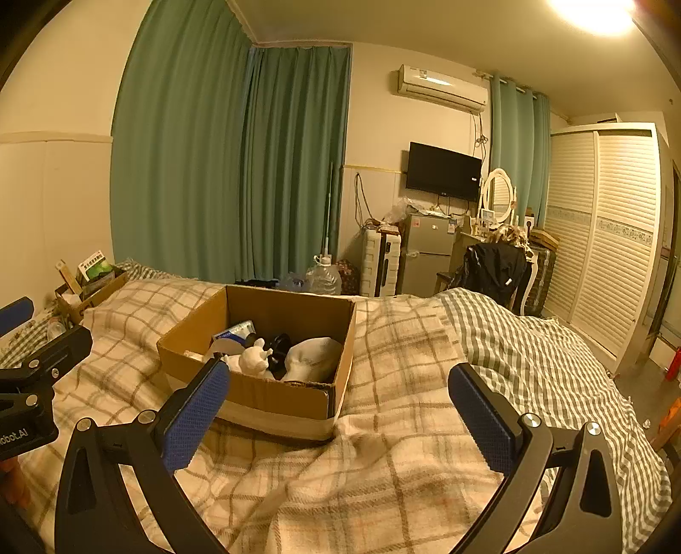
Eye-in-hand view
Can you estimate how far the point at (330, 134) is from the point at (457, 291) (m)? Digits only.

2.12

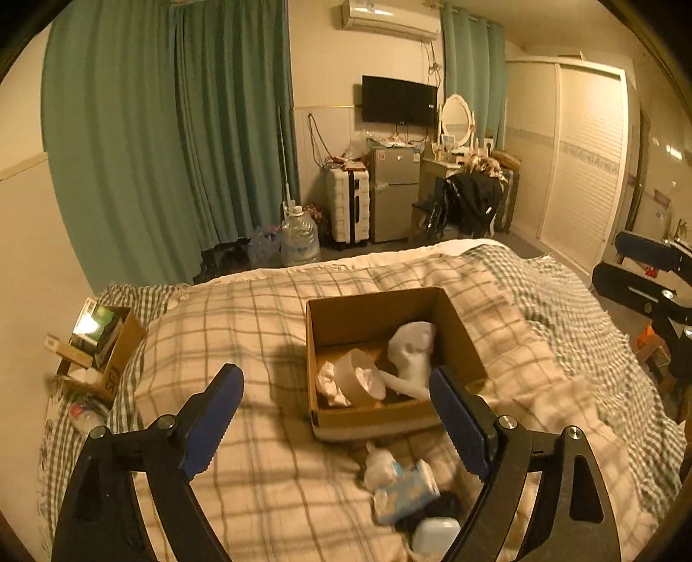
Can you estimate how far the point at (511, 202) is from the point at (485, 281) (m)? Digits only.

2.47

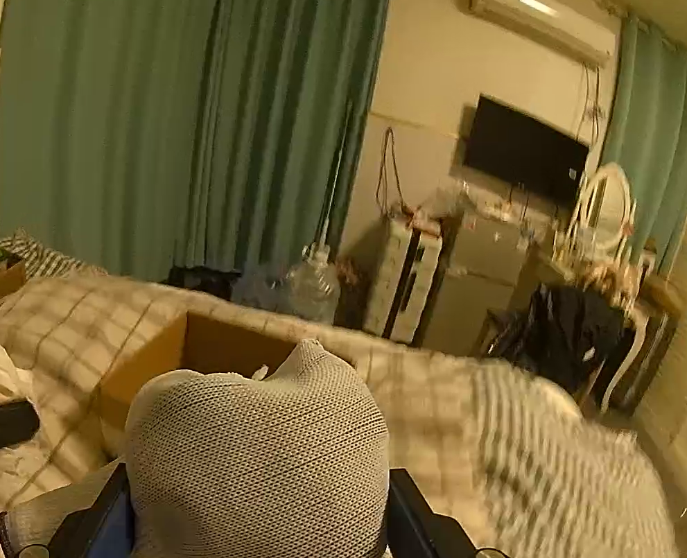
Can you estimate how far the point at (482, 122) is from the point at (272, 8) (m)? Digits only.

1.31

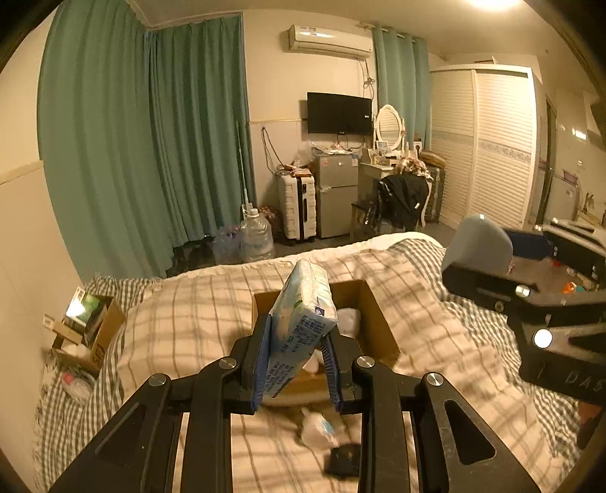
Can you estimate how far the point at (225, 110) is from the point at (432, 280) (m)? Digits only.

2.22

